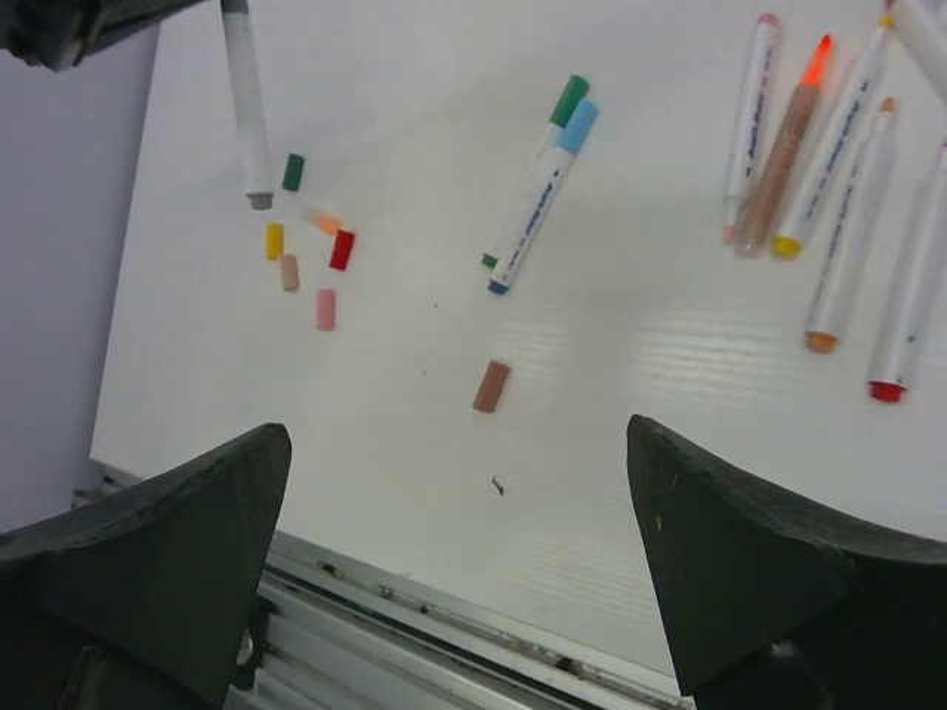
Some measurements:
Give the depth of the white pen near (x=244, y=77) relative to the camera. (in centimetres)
28.3
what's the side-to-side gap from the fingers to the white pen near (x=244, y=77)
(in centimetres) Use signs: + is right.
-10.7
